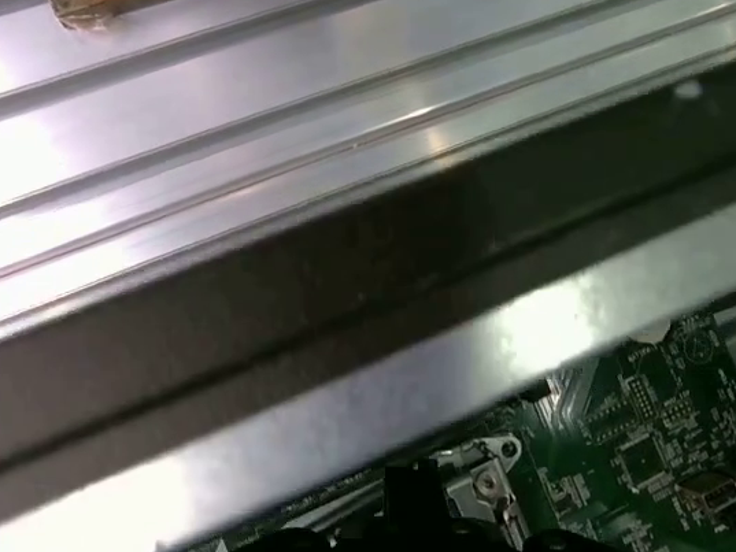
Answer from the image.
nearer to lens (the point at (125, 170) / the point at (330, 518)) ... The point at (330, 518).
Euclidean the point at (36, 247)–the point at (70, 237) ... 13 mm.
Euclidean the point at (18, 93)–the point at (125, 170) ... 48 mm.
